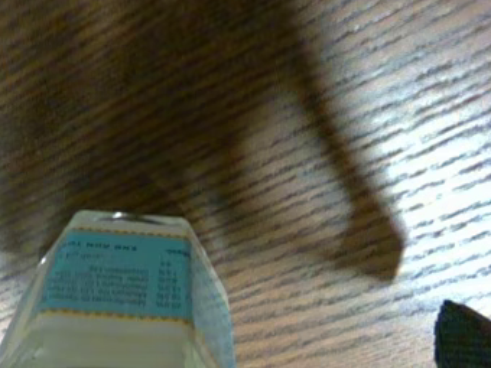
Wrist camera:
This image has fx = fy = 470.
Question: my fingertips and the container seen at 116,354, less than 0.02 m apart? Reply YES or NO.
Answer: NO

